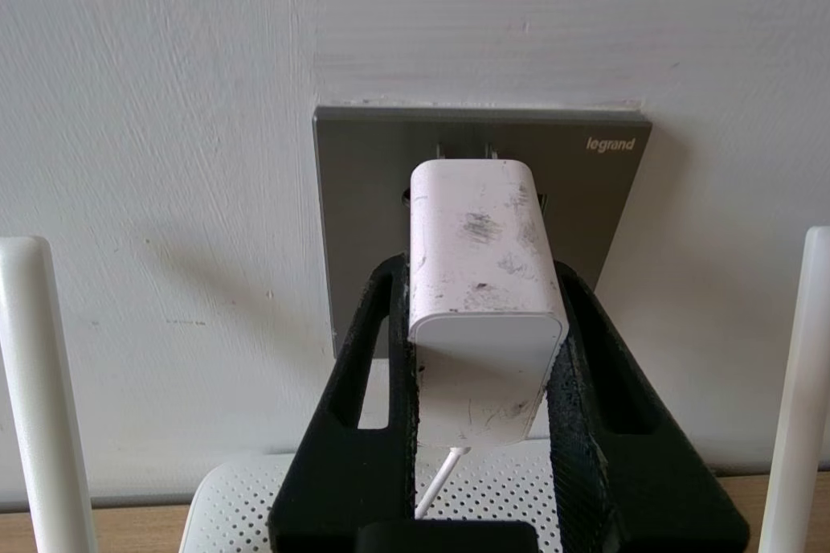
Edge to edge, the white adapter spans 1 inch.
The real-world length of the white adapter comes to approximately 3 inches.
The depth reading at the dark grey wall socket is 6 inches.
